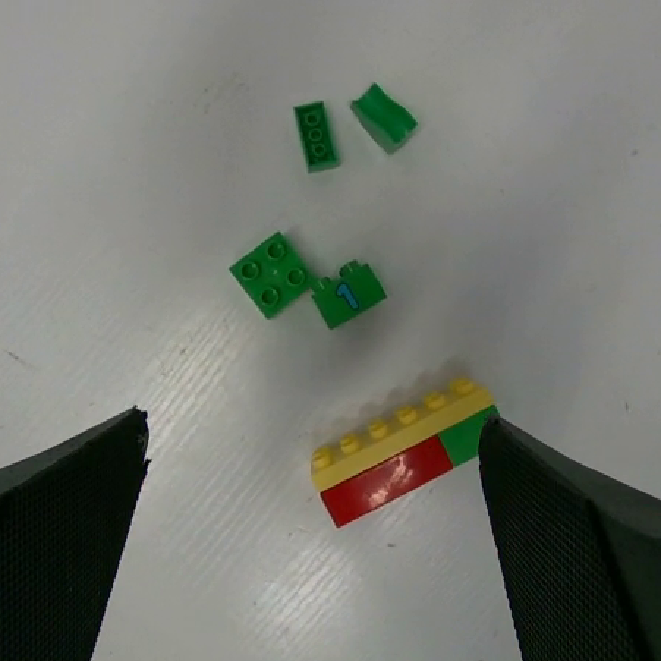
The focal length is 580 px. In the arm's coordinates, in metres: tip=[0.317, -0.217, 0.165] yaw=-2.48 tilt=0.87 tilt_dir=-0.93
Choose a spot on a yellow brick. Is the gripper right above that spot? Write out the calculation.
Yellow brick: pixel (386, 438)
Spot straight below the gripper: (316, 386)
Gap right in the image: about 0.034 m
Gap up in the image: about -0.024 m
Image right, in the arm's axes = (cos(yaw), sin(yaw)) = (cos(-2.48), sin(-2.48)) = (-0.789, -0.614)
Image up, in the arm's axes = (-sin(yaw), cos(yaw)) = (0.614, -0.789)
Move = gap right * image right + gap up * image up = 0.034 * (-0.789, -0.614) + (-0.024) * (0.614, -0.789) = (-0.042, -0.002) m
New position = tip + move = (0.317, -0.217) + (-0.042, -0.002) = (0.275, -0.219) m
Length of the move = sqrt((-0.042)^2 + (-0.002)^2) = 0.042 m
Lined up (within 0.02 m)? 0.042 >= 0.02, so no
